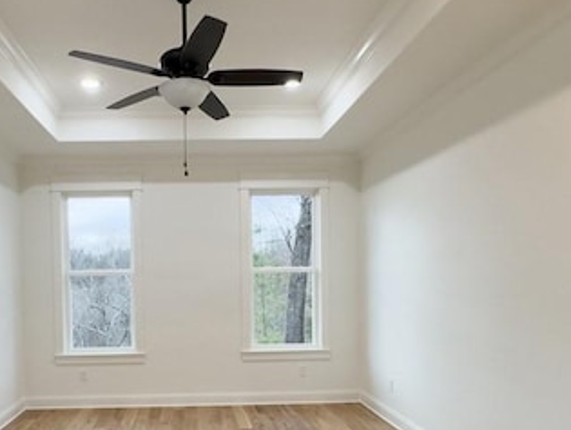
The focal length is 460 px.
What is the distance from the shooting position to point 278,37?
133 inches

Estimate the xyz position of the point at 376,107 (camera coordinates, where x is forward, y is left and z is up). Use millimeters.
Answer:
(3993, -644, 778)

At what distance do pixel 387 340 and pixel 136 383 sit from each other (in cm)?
255

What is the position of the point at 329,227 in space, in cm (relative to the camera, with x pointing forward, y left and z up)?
(524, -42, -18)

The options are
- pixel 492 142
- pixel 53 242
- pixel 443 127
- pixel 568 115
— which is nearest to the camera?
pixel 568 115

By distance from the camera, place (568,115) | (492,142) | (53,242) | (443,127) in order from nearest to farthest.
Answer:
1. (568,115)
2. (492,142)
3. (443,127)
4. (53,242)

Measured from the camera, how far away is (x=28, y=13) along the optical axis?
9.08 feet

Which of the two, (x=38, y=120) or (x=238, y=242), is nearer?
(x=38, y=120)

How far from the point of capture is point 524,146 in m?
2.87

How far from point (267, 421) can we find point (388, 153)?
271 cm

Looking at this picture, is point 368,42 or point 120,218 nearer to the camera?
point 368,42

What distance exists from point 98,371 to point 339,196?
319 centimetres

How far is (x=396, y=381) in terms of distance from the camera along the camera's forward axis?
4.22 m

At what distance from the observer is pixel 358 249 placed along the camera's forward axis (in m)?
5.23

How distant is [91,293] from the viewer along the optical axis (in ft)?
15.4

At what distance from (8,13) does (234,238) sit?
9.47ft

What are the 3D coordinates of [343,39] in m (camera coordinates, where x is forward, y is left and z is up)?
(3.52, -0.34, 1.14)

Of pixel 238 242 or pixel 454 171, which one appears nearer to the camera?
pixel 454 171

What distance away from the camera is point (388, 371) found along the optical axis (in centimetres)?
438

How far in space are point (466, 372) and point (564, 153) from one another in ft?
4.75

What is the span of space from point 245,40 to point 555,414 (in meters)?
2.84

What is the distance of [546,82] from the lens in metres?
2.76

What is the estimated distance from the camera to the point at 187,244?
15.9 feet
